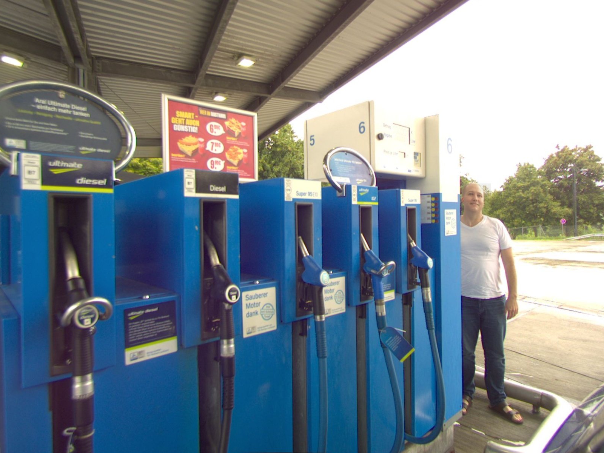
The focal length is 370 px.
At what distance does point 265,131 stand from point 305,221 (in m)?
0.49

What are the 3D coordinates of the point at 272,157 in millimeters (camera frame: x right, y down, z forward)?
(-133, -298, 1671)

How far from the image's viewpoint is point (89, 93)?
0.99 m

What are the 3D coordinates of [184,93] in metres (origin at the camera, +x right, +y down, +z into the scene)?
(-0.47, -0.51, 1.47)

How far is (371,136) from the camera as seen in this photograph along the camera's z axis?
1870mm

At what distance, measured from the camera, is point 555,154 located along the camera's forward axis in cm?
5464

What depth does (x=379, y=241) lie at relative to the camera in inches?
1146

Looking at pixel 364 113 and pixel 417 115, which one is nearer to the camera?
pixel 364 113

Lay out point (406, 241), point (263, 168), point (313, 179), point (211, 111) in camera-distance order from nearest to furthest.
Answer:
point (211, 111) < point (313, 179) < point (263, 168) < point (406, 241)

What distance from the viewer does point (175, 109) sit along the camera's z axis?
56.7 inches

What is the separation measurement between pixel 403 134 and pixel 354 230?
61cm

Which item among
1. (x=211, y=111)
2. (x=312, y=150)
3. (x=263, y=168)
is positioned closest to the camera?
(x=211, y=111)

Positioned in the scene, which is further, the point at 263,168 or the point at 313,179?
the point at 263,168

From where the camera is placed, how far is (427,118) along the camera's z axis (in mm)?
2183

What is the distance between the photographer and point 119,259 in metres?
2.24

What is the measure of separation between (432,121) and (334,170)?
90cm

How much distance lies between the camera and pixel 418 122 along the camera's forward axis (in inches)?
82.3

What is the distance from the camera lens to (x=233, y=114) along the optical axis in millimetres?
1406

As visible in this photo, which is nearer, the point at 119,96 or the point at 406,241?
the point at 119,96

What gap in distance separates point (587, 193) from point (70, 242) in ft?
199

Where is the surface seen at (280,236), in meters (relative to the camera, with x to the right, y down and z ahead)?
(-0.12, 0.05, 2.01)

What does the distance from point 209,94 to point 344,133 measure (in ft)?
2.99

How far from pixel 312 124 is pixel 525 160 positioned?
5876cm
